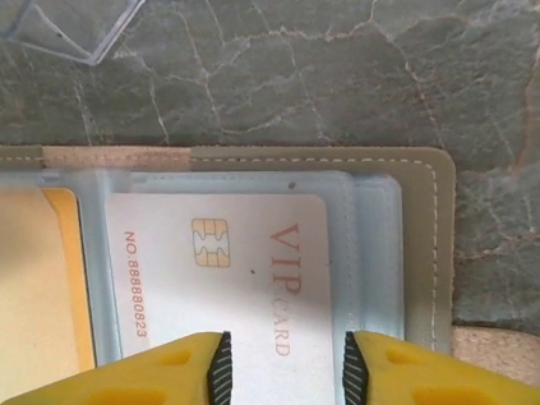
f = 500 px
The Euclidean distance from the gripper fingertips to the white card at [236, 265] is 3 centimeters.
